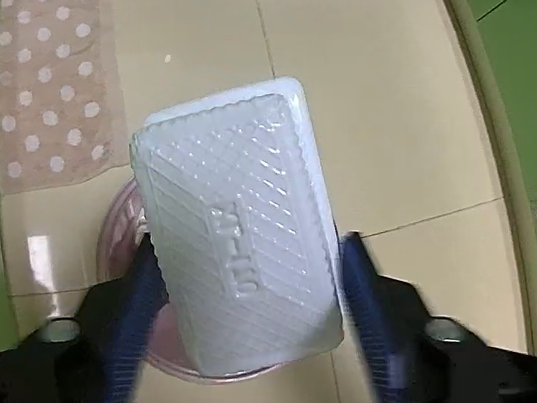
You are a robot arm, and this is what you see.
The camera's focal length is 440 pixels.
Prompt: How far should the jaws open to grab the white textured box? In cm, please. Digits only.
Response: 4.2

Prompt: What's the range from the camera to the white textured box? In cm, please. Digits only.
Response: 9.9

